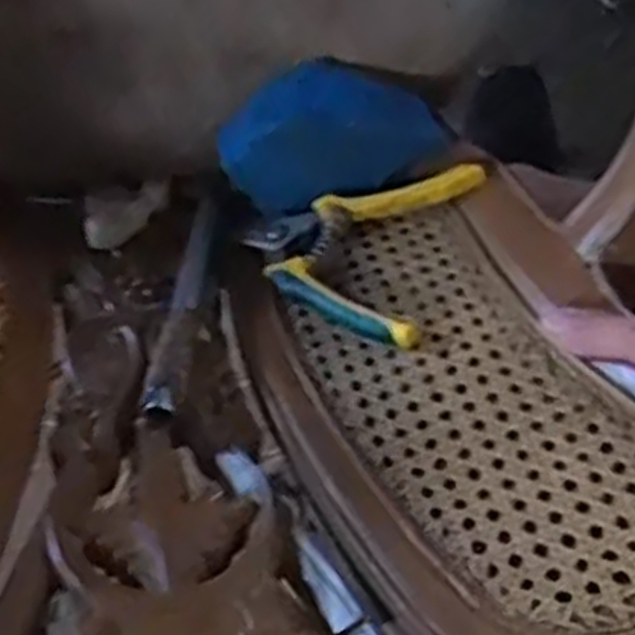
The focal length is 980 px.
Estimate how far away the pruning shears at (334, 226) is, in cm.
64.1
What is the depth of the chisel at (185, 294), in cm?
63.6
